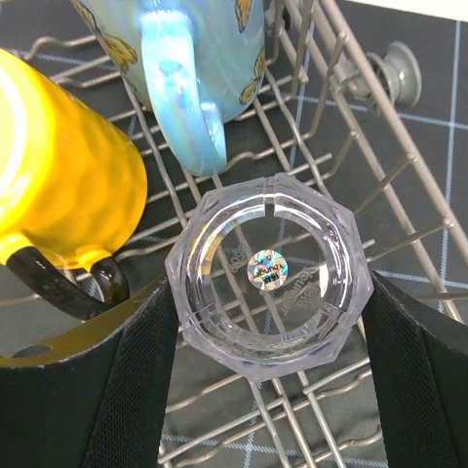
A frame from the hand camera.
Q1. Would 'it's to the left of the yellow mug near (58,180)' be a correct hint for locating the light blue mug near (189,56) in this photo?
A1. No

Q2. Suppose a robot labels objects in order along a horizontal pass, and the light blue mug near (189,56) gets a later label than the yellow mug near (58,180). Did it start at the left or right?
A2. Left

